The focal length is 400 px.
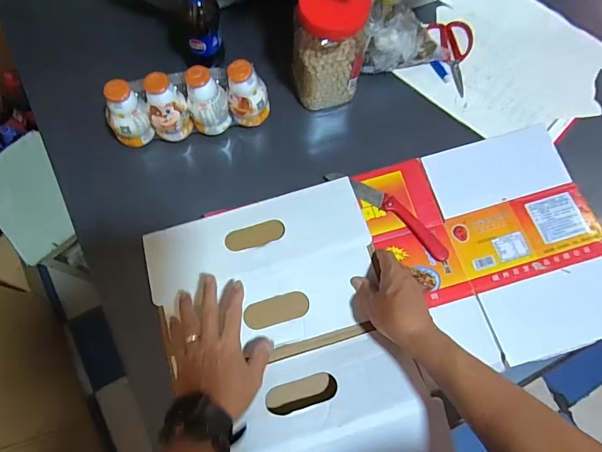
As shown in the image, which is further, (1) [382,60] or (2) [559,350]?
(1) [382,60]

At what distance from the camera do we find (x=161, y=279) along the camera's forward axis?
0.52 meters

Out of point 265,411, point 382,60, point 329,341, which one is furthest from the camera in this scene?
point 382,60

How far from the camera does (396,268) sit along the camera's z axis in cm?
50.2

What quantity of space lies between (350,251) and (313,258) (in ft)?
0.17

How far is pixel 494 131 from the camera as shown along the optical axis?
2.105 feet

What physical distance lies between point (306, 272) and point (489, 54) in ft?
1.67

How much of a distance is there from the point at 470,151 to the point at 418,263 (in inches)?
8.60

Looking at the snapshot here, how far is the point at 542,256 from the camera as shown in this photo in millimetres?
577

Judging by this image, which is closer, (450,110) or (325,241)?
(325,241)

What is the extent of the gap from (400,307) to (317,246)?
0.14 m

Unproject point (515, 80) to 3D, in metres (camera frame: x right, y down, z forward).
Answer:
(0.361, -0.245, 0.690)

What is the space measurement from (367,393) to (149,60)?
0.62m

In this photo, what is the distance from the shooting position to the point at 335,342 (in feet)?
1.69

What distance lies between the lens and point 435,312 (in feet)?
1.80

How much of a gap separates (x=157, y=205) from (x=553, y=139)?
2.058 feet

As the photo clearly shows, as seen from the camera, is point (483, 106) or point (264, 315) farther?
point (483, 106)

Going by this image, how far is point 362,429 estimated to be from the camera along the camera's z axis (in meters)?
0.45

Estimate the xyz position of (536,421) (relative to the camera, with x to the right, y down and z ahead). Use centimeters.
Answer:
(19.2, 16.0, 33.2)

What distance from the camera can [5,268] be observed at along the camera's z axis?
1.22m

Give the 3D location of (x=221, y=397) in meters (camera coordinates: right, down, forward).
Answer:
(-0.084, 0.179, 0.407)

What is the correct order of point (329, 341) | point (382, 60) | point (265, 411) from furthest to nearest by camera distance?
1. point (382, 60)
2. point (329, 341)
3. point (265, 411)

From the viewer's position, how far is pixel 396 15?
63.5 centimetres
